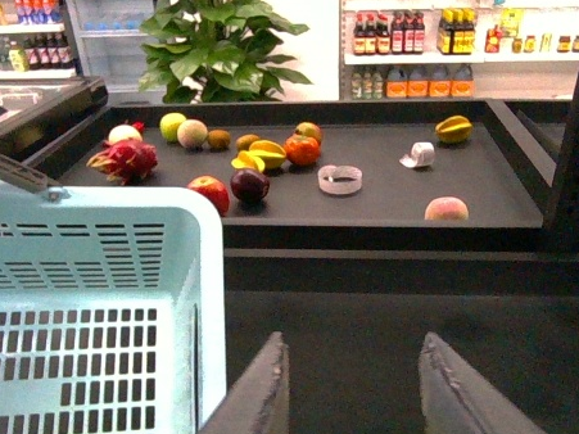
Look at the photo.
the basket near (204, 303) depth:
0.385 metres
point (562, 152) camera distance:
0.733 metres
